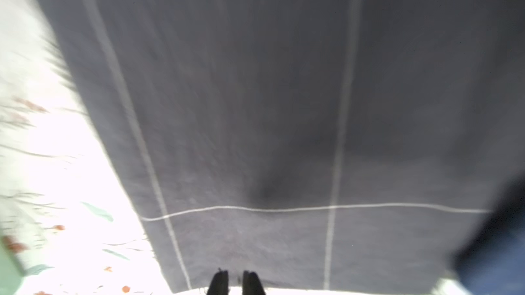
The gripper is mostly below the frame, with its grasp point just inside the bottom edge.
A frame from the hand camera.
- approach-axis distance from the gripper tips to the folded pillowcase at (239, 103) (inches): 1.1
- fingers-to-folded pillowcase at (239, 103) vertical offset, tool frame (inches): 2.6 up
